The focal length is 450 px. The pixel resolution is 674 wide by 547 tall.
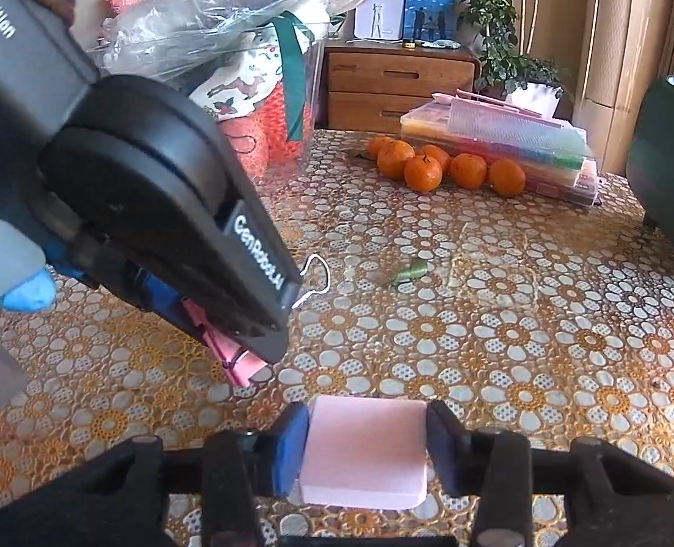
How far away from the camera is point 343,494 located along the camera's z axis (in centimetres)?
11.9

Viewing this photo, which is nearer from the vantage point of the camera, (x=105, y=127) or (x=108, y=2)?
(x=105, y=127)

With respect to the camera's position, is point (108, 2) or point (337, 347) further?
point (108, 2)

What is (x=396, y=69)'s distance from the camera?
4.768 feet

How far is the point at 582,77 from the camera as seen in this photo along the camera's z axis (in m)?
1.357

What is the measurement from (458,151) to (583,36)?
1466 millimetres

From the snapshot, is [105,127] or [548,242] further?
[548,242]

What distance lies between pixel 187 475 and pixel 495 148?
0.391 m

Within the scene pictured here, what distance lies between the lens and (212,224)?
0.088 meters

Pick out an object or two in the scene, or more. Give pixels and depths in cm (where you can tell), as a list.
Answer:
- pink clip (235, 355)
- pink eraser-like block (364, 453): 12.7 cm

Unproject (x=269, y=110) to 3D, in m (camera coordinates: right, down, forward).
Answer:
(-0.059, -0.141, 0.372)

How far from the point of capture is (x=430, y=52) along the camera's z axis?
1.445 meters

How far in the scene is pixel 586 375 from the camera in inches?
8.32

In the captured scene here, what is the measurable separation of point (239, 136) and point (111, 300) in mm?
167

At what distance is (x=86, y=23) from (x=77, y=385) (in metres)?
2.346

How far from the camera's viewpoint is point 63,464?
0.167 meters

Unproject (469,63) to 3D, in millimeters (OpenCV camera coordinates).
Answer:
(438, -725, 1391)

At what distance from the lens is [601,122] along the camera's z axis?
1337 mm
